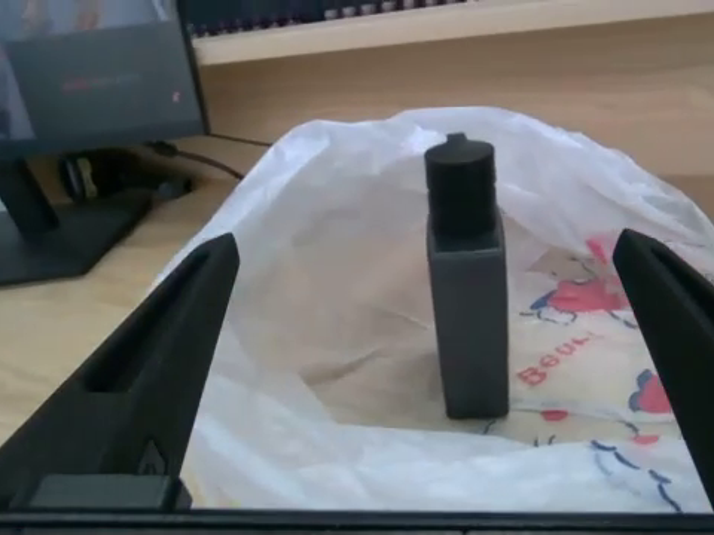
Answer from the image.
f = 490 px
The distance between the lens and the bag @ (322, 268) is 0.30 meters.
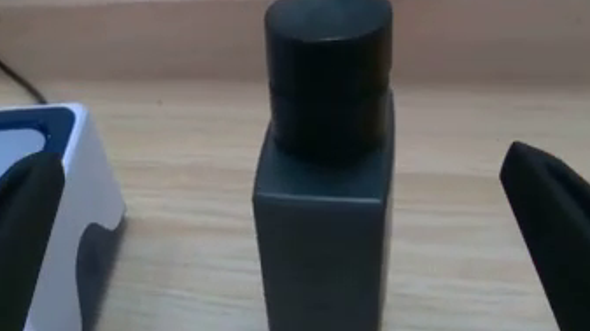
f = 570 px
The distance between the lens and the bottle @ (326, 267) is 0.16 meters.
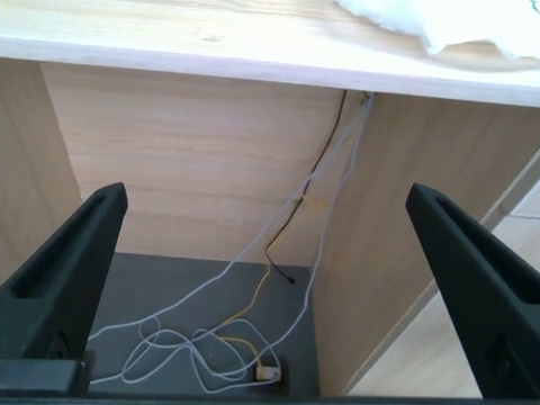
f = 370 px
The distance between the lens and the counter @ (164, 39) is 0.29 meters.
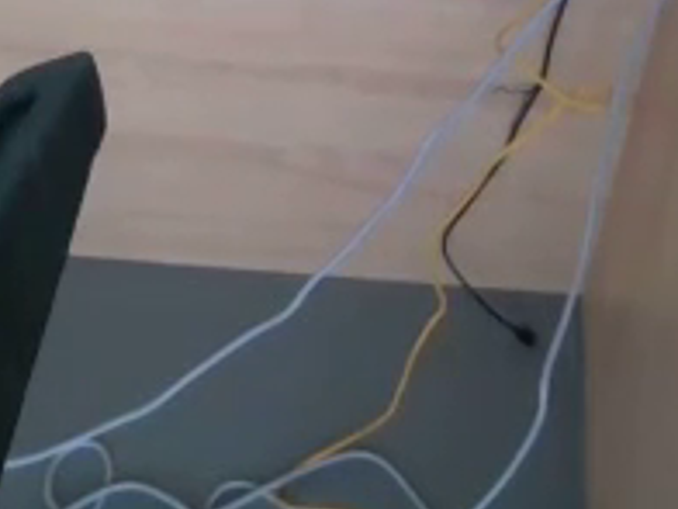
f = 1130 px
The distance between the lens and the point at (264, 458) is 1.20 meters.
